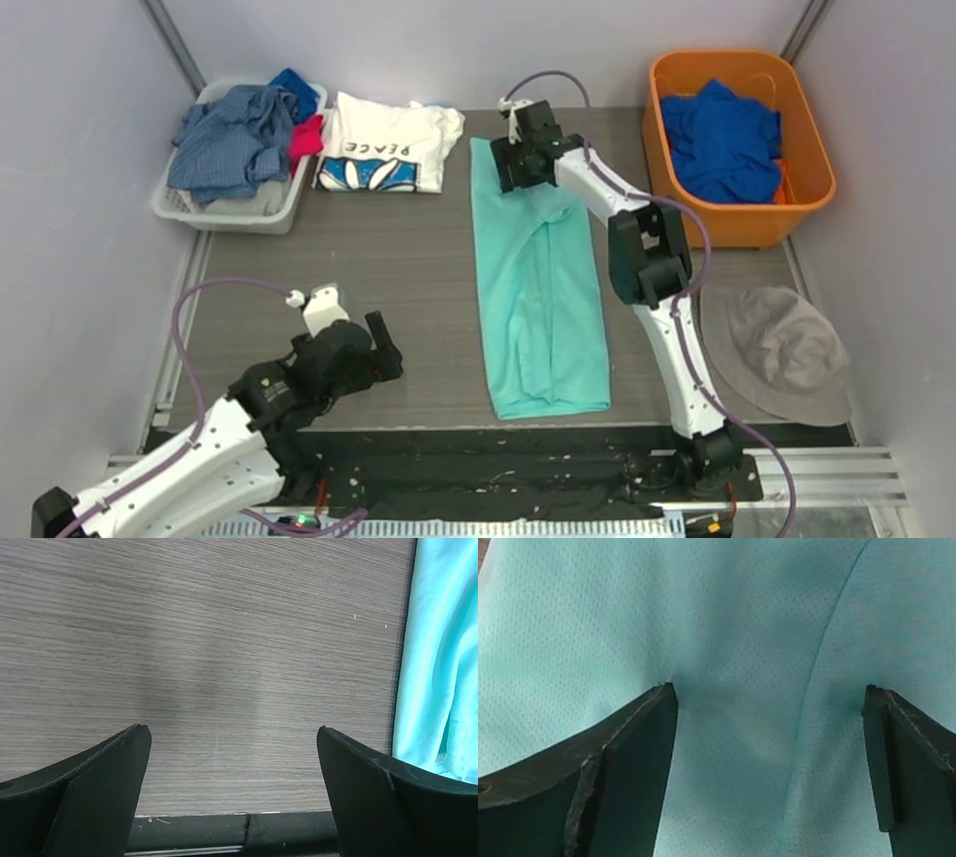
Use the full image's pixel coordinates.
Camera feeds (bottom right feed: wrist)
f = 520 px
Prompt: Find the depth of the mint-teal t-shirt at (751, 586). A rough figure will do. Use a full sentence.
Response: Relative to the camera, the mint-teal t-shirt at (751, 586) sits at a depth of 143 mm.

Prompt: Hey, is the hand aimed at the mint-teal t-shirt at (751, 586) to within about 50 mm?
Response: Yes

